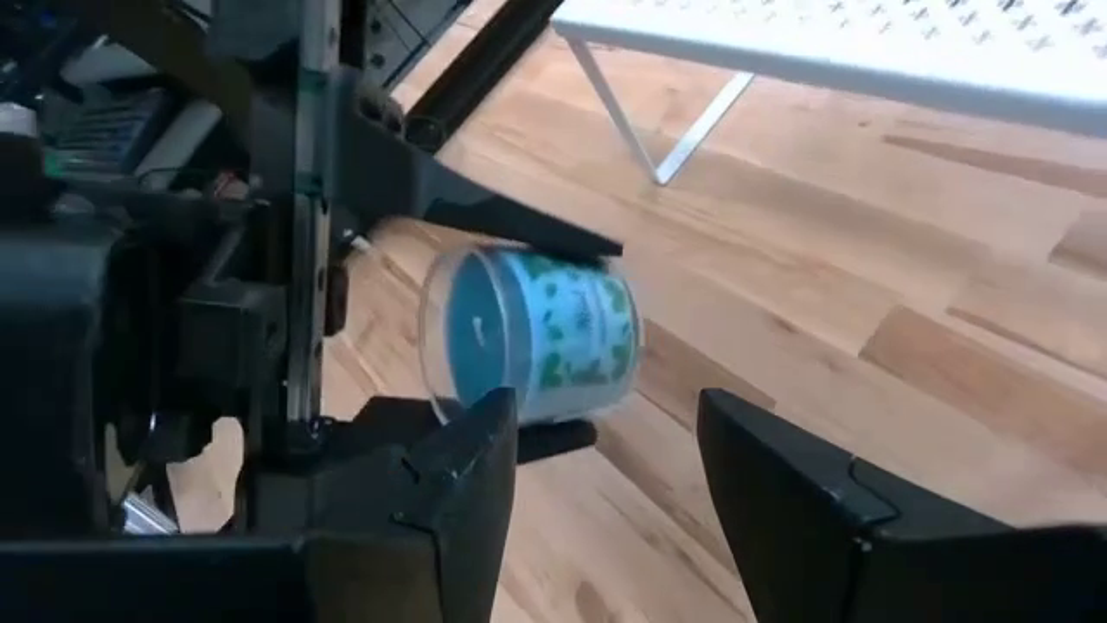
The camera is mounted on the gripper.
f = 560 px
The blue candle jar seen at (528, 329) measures 4.3 cm across.
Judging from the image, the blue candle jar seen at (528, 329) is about 6.3 cm long.
